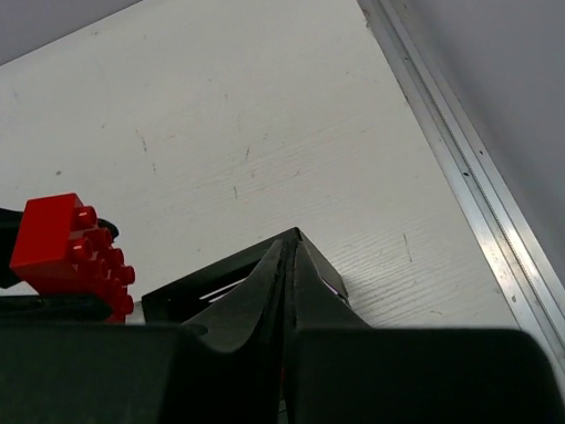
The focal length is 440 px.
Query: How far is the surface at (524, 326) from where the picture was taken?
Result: 0.323 m
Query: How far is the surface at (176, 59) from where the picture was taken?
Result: 0.525 m
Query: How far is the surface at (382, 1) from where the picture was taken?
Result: 0.493 m
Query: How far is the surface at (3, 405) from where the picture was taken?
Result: 0.031 m
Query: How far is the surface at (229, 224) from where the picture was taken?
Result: 0.422 m
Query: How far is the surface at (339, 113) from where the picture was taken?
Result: 0.429 m
